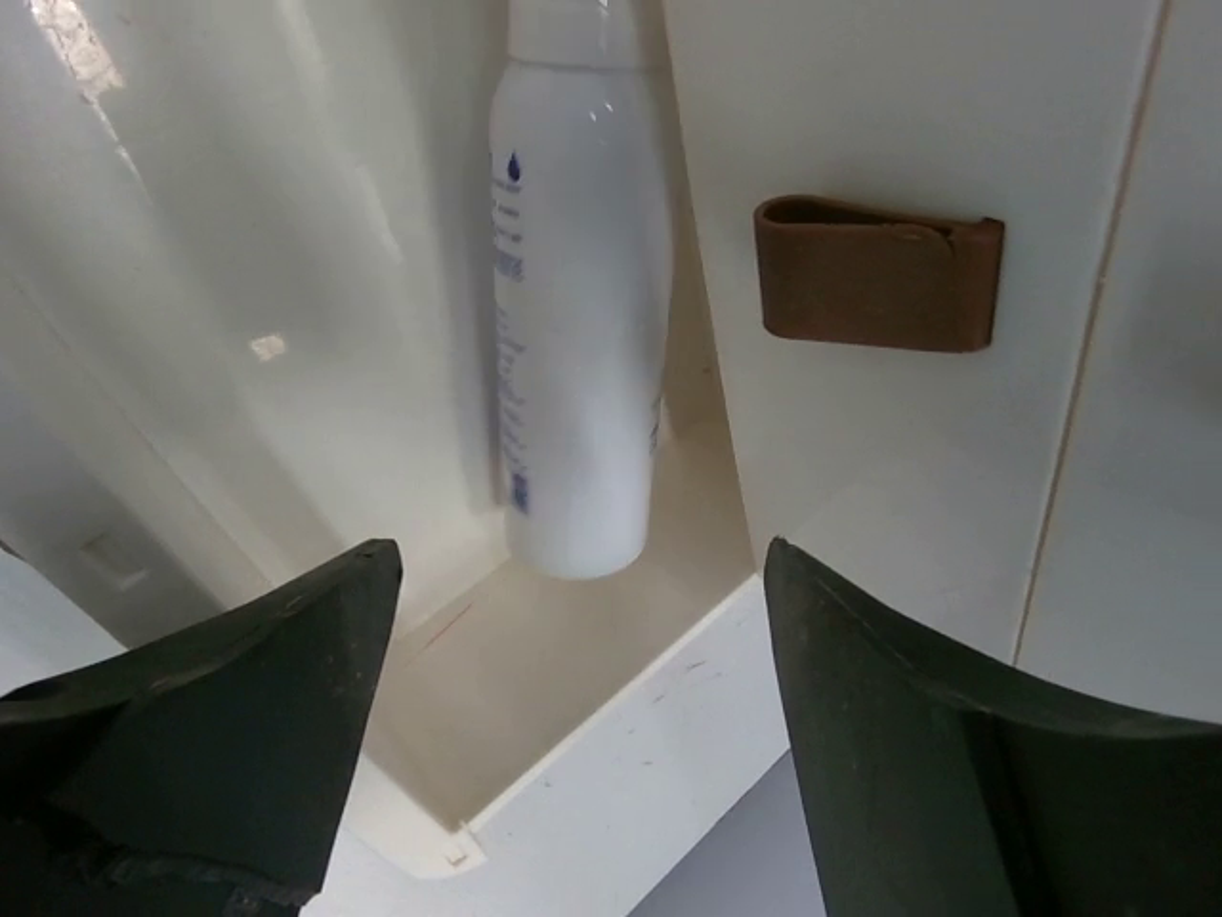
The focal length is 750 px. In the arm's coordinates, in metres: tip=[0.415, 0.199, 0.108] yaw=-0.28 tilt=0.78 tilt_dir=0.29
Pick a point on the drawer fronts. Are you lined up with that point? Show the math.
Drawer fronts: pixel (873, 272)
Where the gripper would land, going straight down: (390, 412)
Gap right in the picture ≈ 0.028 m
Gap up in the picture ≈ 0.059 m
Picture right, in the arm's axes = (cos(yaw), sin(yaw)) = (cos(-0.28), sin(-0.28)) = (0.961, -0.276)
Picture up, in the arm's axes = (-sin(yaw), cos(yaw)) = (0.276, 0.961)
Move = gap right · picture right + gap up · picture up = 0.028 · (0.961, -0.276) + 0.059 · (0.276, 0.961) = (0.043, 0.049) m
Target = tip + move = (0.415, 0.199) + (0.043, 0.049) = (0.458, 0.248) m
Distance to move = √(0.043² + 0.049²) = 0.065 m
Lined up (within 0.02 m)? 0.065 ≥ 0.02, so no
